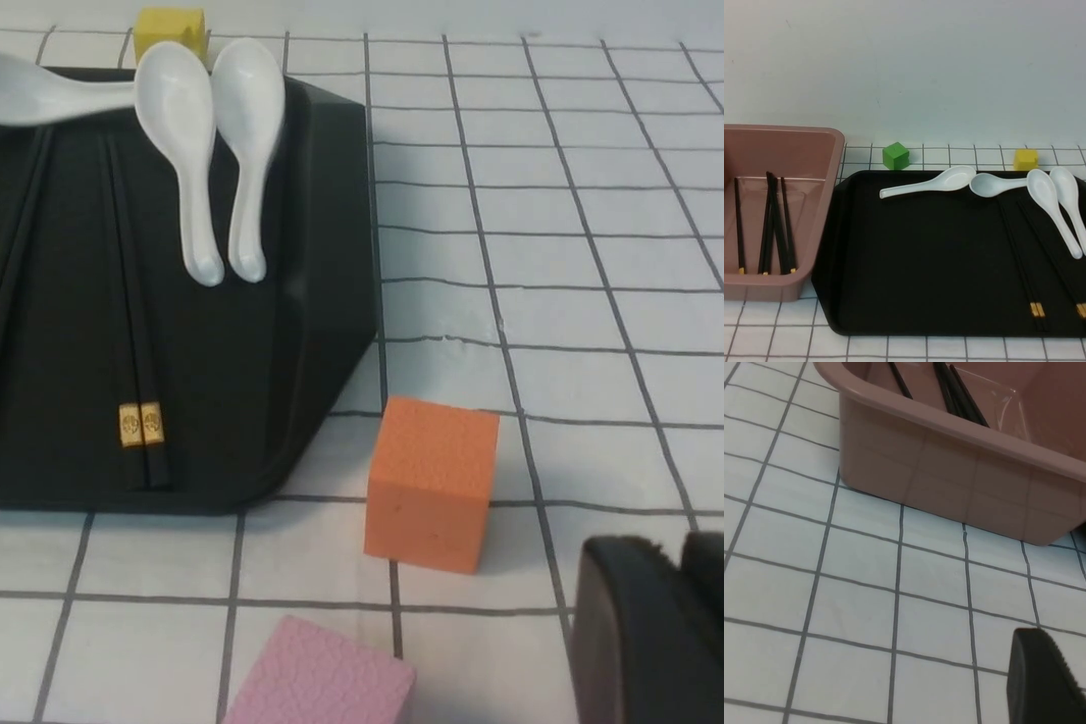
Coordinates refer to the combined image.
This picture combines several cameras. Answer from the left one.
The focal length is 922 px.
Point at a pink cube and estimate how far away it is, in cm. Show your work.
Location: (319, 677)
Opposite edges: (245, 676), (415, 676)
Span in the image = 415 - 245 = 170 px
Physical span: about 3.8 cm
Depth = focal length * physical span / span in the image = 922 * 3.8 / 170 = 20.6 cm
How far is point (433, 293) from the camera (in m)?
0.36
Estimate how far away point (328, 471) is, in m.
0.29
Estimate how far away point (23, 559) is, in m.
0.27
